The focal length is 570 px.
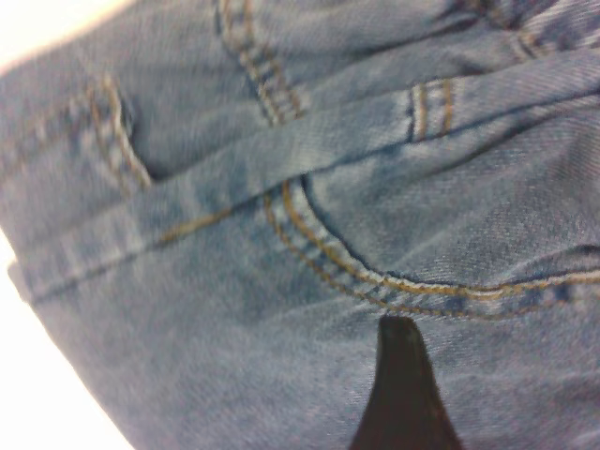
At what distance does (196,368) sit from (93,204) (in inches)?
2.69

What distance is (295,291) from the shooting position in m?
0.200

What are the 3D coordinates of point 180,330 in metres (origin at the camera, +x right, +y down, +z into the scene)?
(-0.044, 0.035, 0.202)

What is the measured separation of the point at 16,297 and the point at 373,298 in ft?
0.442

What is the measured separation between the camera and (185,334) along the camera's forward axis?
20.2 cm

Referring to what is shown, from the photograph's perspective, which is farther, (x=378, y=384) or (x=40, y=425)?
(x=40, y=425)

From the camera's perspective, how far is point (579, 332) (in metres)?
0.187

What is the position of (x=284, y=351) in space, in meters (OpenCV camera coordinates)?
(-0.008, 0.042, 0.199)

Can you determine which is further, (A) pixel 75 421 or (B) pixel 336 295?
(A) pixel 75 421

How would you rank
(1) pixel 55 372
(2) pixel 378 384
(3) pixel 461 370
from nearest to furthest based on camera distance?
(2) pixel 378 384
(3) pixel 461 370
(1) pixel 55 372

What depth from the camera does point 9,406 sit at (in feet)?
0.779

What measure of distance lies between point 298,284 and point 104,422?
10.2 cm

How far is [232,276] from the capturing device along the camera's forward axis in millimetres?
201

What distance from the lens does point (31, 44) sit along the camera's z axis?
0.642ft

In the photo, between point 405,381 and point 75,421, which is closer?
point 405,381

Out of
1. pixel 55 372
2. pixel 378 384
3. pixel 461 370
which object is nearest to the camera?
pixel 378 384

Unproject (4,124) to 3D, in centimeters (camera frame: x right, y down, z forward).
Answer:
(-10.6, -3.8, 20.4)

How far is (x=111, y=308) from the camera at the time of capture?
0.203 meters

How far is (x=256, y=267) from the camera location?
7.91 inches

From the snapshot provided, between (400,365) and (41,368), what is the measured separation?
0.177 meters

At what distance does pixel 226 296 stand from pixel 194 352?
0.022m

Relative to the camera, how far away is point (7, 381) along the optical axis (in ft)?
0.768
